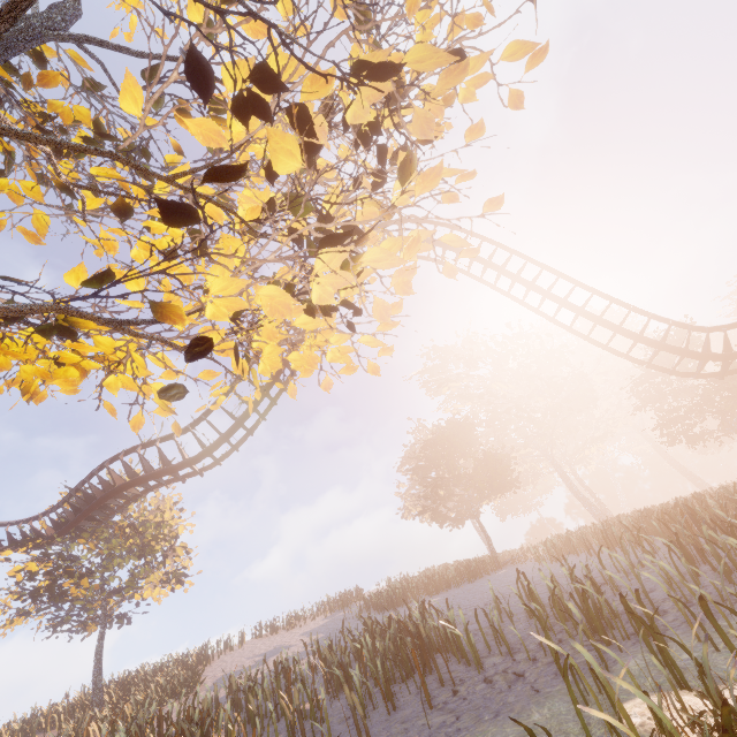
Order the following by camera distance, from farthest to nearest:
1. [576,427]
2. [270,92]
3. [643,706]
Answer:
[576,427], [643,706], [270,92]

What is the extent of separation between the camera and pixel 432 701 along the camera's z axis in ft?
22.4

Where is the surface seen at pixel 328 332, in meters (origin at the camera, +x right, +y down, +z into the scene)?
(-0.64, -0.58, 5.90)

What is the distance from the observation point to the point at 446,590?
23.4 meters

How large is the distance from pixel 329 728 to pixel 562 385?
34.5 metres

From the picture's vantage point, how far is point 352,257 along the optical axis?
5320mm

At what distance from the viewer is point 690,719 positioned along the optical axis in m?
3.84

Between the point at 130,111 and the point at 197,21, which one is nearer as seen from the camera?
the point at 130,111

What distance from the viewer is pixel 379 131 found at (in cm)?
438

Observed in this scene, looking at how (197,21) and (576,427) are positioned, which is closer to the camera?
(197,21)

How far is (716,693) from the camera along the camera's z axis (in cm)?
323

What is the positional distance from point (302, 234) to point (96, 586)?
21.6 meters

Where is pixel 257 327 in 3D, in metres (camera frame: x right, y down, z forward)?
(-1.64, -0.60, 5.44)

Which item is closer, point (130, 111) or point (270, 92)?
point (270, 92)

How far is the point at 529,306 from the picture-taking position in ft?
65.0

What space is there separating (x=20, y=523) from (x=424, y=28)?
91.8 feet

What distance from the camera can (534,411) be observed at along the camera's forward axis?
35219mm

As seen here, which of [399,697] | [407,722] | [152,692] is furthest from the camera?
[152,692]

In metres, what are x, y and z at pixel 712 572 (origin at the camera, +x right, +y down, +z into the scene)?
(7.28, 4.33, 7.80)

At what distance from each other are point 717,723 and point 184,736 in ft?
31.9

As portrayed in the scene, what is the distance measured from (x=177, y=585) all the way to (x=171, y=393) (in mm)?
27589

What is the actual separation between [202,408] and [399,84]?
6.01 m

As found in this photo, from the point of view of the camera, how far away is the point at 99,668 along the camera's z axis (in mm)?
17781
